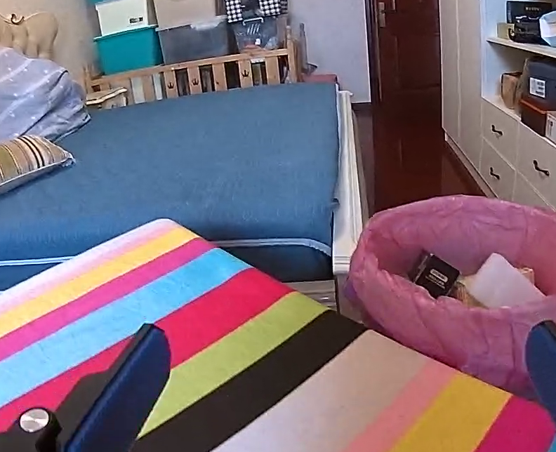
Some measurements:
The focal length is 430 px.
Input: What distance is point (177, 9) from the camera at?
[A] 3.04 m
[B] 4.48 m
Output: A
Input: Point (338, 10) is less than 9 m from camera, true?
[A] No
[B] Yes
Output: B
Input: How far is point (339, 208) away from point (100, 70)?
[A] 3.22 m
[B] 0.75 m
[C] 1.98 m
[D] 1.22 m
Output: A
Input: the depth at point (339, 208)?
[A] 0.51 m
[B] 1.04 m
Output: B
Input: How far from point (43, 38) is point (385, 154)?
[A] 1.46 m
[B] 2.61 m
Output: B
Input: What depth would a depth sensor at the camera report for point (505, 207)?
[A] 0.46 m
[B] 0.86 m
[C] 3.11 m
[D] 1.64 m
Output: A
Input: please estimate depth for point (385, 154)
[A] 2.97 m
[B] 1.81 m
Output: A
